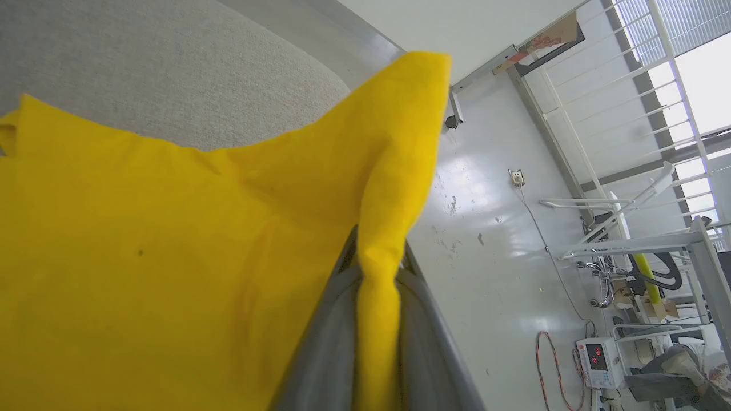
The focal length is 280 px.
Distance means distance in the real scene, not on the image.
The distance of the spot at pixel (125,354) from the spot at pixel (493,40) is about 1.336 m.
By my estimate, the spot at pixel (126,35) is 0.174 m from the camera.
Between the spot at pixel (218,177) and the spot at pixel (87,342), the object deeper in the scene is the spot at pixel (218,177).
As the crow flies, the spot at pixel (234,182) to the spot at pixel (218,177) is 0.009 m.
